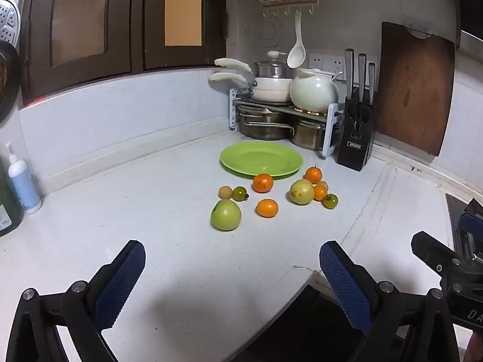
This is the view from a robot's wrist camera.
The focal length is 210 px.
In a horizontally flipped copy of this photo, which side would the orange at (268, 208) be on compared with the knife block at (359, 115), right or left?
right
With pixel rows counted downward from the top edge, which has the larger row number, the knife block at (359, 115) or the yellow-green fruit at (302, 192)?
the yellow-green fruit
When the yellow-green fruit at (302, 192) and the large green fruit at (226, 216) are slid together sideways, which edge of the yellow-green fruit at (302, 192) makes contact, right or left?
left
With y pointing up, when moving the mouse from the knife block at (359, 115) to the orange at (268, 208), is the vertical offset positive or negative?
negative
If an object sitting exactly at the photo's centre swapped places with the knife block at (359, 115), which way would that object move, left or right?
right
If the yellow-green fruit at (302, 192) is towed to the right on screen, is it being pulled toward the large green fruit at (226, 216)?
no
